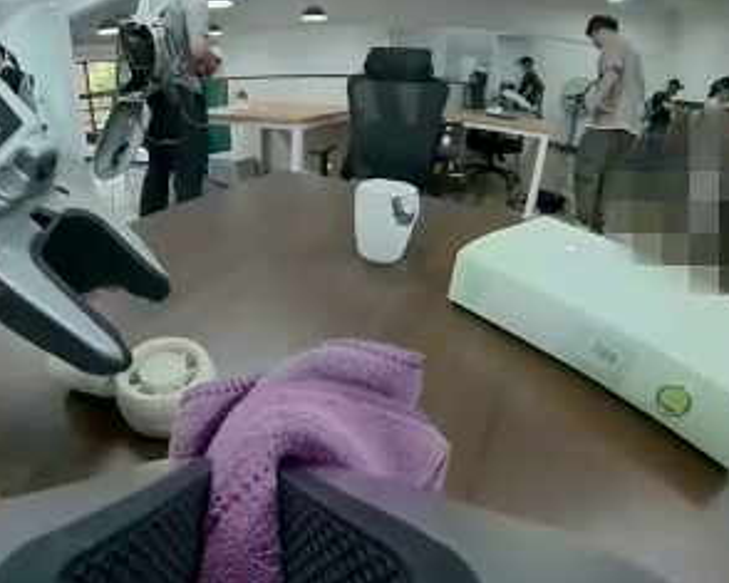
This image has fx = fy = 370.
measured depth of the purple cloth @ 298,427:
4.0 in
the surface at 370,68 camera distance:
71.6 in
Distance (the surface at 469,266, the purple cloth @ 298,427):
12.9 in
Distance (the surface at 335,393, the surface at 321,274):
13.9 in
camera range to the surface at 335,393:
4.7 in
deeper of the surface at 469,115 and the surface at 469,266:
The surface at 469,115
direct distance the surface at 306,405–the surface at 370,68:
82.2 in
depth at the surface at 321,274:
18.3 in
